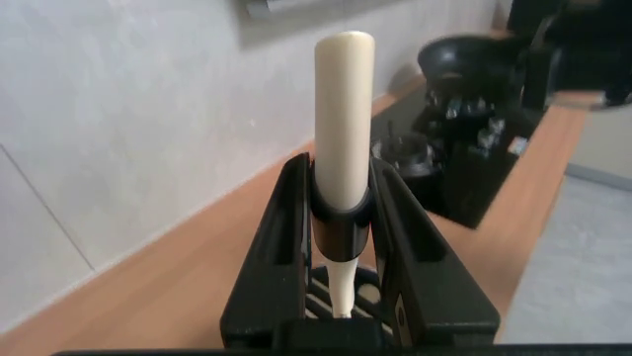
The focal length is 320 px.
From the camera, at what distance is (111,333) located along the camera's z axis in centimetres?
47.4

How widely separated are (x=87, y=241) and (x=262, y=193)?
345 mm

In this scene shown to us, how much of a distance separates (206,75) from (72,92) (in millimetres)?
229

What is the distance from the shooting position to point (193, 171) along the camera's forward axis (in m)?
0.695

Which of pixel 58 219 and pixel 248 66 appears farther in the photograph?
pixel 248 66

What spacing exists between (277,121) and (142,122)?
329 millimetres

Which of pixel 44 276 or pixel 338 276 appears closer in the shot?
pixel 338 276

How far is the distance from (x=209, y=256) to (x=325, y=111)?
1.832ft

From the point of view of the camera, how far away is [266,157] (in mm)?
846

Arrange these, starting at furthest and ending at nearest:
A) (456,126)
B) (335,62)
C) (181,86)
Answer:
(456,126) > (181,86) > (335,62)

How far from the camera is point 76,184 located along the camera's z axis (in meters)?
0.525

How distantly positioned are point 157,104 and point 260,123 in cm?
25.3

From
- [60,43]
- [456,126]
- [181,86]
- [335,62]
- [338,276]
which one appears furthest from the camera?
[456,126]

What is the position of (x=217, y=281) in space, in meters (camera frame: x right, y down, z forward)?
(-0.167, 0.171, 0.545)

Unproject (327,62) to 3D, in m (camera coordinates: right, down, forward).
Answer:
(0.003, -0.031, 0.085)

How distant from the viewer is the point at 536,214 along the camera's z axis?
1.905ft

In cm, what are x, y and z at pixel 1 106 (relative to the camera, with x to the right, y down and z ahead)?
(-41.7, -9.8, 42.2)

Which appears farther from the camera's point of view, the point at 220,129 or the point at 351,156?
the point at 220,129

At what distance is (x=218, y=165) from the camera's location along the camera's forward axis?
74.4 cm

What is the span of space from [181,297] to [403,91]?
0.841 m

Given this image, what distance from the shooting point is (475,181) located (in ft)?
2.147

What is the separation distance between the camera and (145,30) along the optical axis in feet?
1.713

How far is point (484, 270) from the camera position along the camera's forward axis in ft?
1.578
